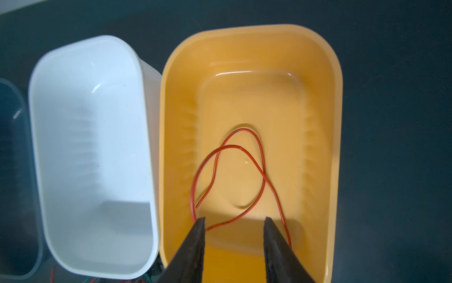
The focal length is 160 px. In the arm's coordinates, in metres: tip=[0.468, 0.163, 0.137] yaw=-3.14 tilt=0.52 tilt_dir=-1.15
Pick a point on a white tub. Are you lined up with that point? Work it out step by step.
White tub: pixel (94, 89)
Going straight down, the gripper lands at: (251, 179)
Offset right in the picture ≈ -0.233 m
Offset up in the picture ≈ 0.118 m
Picture right, in the arm's axes = (cos(yaw), sin(yaw)) = (cos(-3.14), sin(-3.14)) = (-1.000, -0.002)
Picture up, in the arm's axes = (-sin(yaw), cos(yaw)) = (0.002, -1.000)
Move = offset right * picture right + offset up * picture up = -0.233 * (-1.000, -0.002) + 0.118 * (0.002, -1.000) = (0.233, -0.118) m
Target = tip + move = (0.468, 0.163) + (0.233, -0.118) = (0.701, 0.045) m
Distance to move = sqrt(0.233^2 + (-0.118)^2) = 0.261 m
Lined up (within 0.02 m)? 0.261 >= 0.02, so no
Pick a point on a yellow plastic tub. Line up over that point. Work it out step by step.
Yellow plastic tub: pixel (256, 78)
Going straight down, the gripper lands at: (251, 179)
Offset right in the picture ≈ 0.007 m
Offset up in the picture ≈ 0.118 m
Picture right, in the arm's axes = (cos(yaw), sin(yaw)) = (cos(-3.14), sin(-3.14)) = (-1.000, -0.002)
Picture up, in the arm's axes = (-sin(yaw), cos(yaw)) = (0.002, -1.000)
Move = offset right * picture right + offset up * picture up = 0.007 * (-1.000, -0.002) + 0.118 * (0.002, -1.000) = (-0.007, -0.118) m
Target = tip + move = (0.468, 0.163) + (-0.007, -0.118) = (0.461, 0.045) m
Distance to move = sqrt((-0.007)^2 + (-0.118)^2) = 0.118 m
Lined up to begin with (within 0.02 m)? 0.118 >= 0.02, so no
